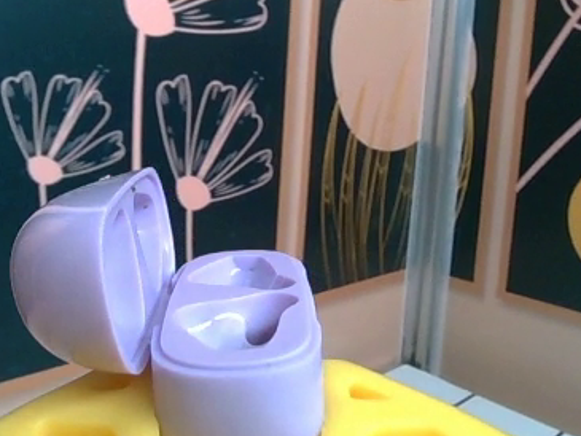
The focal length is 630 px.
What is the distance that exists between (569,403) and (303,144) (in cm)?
44.0

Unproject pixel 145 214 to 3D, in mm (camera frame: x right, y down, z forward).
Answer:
(-22, -1, 92)

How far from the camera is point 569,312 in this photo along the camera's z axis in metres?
0.773

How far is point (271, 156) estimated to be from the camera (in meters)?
0.646

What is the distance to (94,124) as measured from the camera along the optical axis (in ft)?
1.618

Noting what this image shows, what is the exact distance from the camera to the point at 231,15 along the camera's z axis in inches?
22.51

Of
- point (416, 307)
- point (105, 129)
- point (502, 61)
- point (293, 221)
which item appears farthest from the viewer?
point (416, 307)

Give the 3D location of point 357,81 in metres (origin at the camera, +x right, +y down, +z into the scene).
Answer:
(0.076, -0.157, 0.723)

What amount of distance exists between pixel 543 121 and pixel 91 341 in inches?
30.38

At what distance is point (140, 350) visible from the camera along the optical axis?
3.04 inches

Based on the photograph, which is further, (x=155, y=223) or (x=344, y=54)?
(x=344, y=54)

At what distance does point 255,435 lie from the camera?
0.070 meters

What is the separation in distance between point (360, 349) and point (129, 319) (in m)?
0.775

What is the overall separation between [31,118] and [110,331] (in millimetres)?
431

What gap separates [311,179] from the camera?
69.7 cm

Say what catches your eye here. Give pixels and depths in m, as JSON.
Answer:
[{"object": "lilac charging case", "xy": [236, 414], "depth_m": 0.069}]

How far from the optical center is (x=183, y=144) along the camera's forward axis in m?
0.563

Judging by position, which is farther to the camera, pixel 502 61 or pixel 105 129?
pixel 502 61
